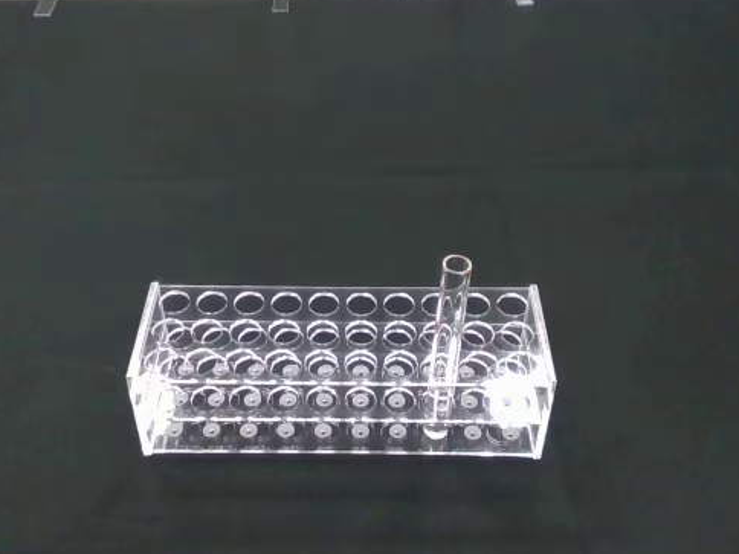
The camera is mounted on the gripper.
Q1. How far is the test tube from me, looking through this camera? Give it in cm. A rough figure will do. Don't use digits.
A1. fifty-four centimetres

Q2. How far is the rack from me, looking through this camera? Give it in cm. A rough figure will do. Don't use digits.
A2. fifty-six centimetres

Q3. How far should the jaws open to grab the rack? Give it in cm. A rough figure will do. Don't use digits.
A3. ten centimetres

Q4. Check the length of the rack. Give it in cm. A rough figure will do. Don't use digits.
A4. twenty-five centimetres

